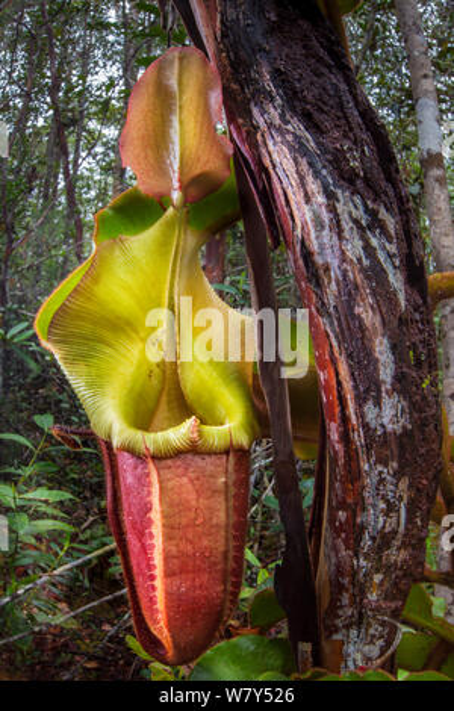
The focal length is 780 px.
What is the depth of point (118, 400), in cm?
48.1
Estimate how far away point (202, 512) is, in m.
0.434
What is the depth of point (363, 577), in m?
0.389
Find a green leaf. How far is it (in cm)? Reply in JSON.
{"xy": [244, 660], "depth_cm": 43.6}
